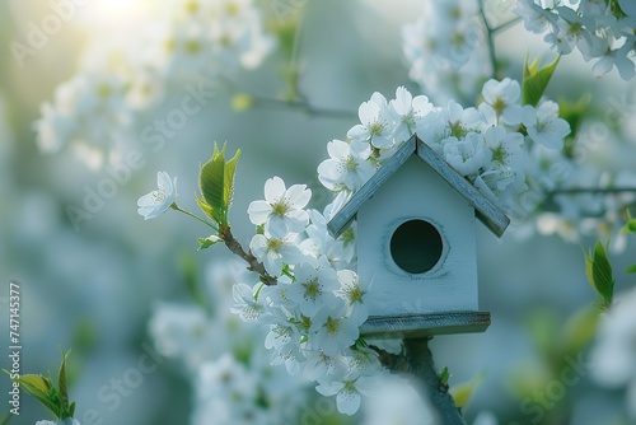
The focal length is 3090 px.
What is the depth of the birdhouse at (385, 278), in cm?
192.3
